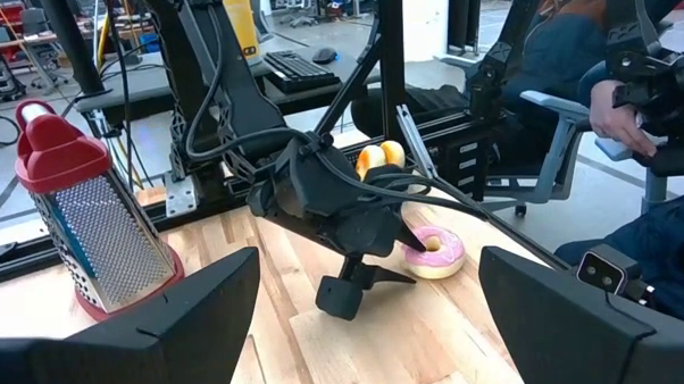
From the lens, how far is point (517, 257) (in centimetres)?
9.6

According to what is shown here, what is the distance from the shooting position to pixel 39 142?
33.7 cm

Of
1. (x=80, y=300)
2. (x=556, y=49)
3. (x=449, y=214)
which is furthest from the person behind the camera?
(x=556, y=49)

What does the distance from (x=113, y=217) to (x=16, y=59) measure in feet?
19.148

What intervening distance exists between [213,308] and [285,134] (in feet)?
0.960

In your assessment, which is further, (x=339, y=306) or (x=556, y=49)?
(x=556, y=49)

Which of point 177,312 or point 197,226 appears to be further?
point 197,226

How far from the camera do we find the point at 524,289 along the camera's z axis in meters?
0.086

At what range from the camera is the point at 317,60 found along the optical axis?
1.159 metres

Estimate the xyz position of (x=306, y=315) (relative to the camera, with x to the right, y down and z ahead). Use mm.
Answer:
(-42, 144, 427)

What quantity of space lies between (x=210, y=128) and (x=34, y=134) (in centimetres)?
23.8

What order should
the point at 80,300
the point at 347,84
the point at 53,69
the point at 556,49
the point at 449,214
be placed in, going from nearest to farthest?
the point at 80,300, the point at 449,214, the point at 347,84, the point at 556,49, the point at 53,69

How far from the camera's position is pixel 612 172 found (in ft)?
6.603

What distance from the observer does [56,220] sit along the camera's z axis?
368 millimetres

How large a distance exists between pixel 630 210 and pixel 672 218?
1294mm

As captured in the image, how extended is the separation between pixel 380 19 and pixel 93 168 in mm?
466

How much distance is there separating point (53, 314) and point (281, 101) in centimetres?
66.6

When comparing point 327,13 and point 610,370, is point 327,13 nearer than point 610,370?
No

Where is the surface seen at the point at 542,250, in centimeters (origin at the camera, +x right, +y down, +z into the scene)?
(25.6, 7.5, 46.9)

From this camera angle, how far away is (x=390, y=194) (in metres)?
0.341

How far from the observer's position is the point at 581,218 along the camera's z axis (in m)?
1.707

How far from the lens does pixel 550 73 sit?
1136 mm

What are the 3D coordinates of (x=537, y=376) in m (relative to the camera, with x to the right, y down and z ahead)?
(0.044, 0.042, 0.082)
